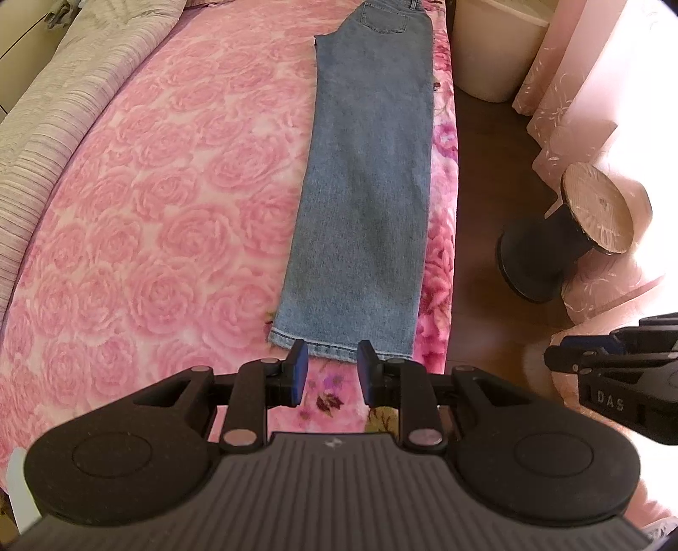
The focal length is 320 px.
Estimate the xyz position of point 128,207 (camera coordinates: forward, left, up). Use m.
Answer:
(0.469, 0.361, 0.122)

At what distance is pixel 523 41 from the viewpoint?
0.82 m

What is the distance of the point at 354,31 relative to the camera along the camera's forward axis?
1.899 feet

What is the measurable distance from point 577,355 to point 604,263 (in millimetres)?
992

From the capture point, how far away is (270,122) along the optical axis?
511 mm

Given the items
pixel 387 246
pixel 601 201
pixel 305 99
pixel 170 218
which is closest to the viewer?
pixel 387 246

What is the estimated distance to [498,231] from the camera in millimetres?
1071

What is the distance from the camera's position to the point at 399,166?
17.41 inches

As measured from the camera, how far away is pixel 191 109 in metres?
0.55

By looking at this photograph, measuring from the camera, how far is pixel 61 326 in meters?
0.40

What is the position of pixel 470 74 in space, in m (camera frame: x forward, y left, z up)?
(1.130, -0.618, 0.911)

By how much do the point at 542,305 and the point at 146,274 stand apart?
1.21 m

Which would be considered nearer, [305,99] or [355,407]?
[355,407]

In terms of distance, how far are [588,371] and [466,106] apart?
1.49 metres

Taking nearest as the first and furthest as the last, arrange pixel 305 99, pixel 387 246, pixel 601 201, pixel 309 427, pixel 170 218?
1. pixel 309 427
2. pixel 387 246
3. pixel 170 218
4. pixel 305 99
5. pixel 601 201

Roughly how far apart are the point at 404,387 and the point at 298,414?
0.29 m

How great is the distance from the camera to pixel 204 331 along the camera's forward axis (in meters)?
0.39

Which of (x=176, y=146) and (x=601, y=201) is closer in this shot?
(x=176, y=146)

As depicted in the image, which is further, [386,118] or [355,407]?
[386,118]

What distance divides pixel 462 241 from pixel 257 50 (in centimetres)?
88.8

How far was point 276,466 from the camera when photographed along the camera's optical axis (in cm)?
5.4

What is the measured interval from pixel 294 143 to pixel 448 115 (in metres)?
0.29

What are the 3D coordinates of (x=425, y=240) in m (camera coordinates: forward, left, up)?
(0.401, -0.118, 0.047)
